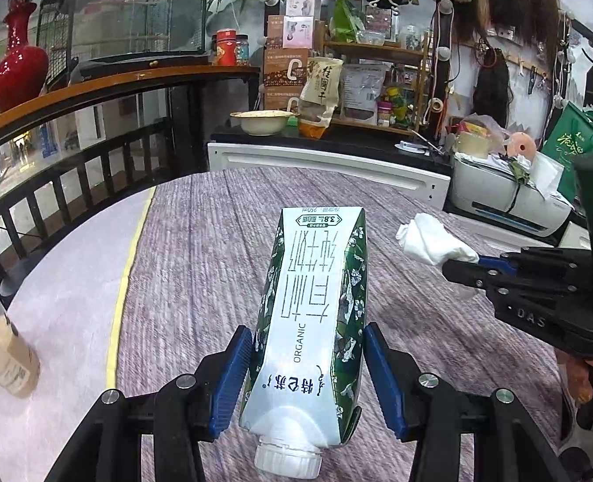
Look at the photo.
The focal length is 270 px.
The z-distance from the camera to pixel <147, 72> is 21.2 in.
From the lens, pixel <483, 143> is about 23.8 in away.
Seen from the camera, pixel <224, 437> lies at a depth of 5.9 in.
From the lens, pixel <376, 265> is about 12.6 in away.
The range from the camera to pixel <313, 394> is 3.5 in.
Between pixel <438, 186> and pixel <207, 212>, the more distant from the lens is pixel <438, 186>.
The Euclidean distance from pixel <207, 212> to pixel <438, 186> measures 23.3 in.
